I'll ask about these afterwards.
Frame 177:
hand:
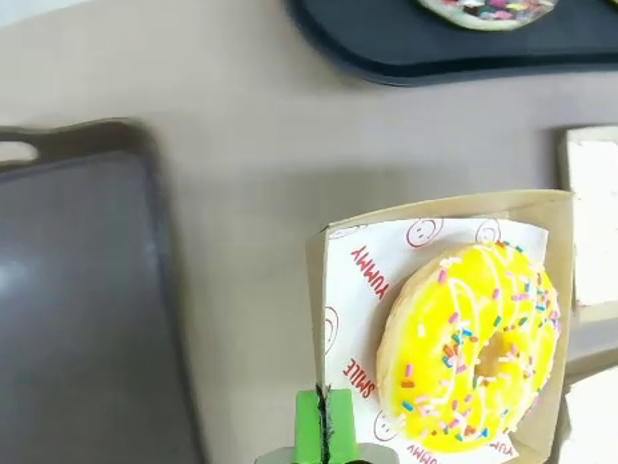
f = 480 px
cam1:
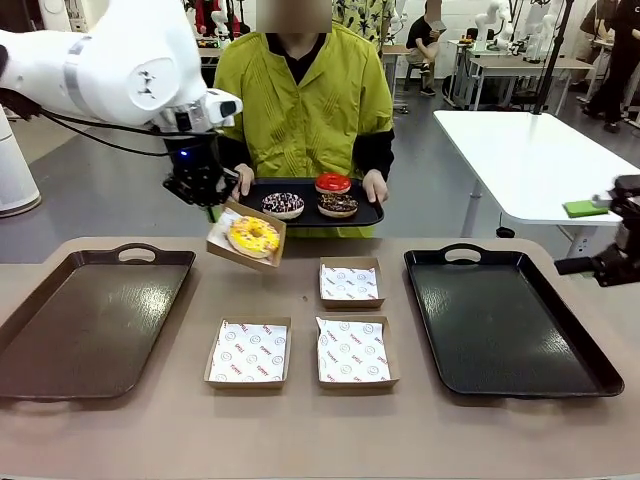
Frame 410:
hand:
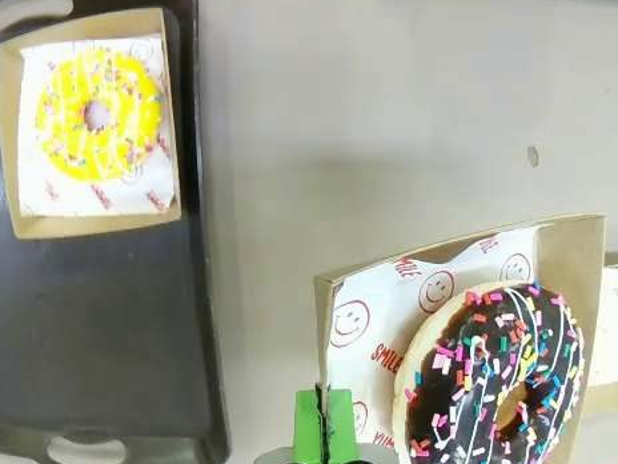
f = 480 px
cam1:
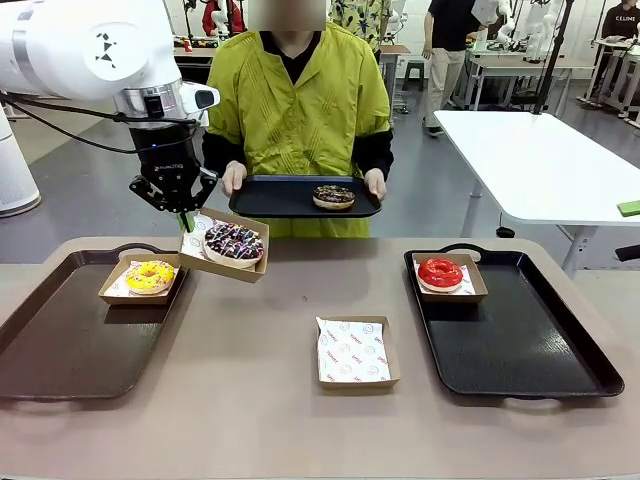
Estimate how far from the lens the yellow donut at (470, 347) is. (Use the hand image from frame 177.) 16.9 centimeters
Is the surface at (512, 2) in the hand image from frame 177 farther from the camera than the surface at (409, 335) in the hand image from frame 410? yes
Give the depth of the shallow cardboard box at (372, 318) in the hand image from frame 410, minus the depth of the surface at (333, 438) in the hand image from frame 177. 4.0 centimeters
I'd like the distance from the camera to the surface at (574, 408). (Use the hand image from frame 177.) 36.1 centimeters
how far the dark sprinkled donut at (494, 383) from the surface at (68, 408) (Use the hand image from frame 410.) 37.6 centimeters
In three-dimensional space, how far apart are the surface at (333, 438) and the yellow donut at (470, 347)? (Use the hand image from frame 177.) 7.4 centimeters
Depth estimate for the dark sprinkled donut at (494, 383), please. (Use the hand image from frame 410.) 15.8 centimeters
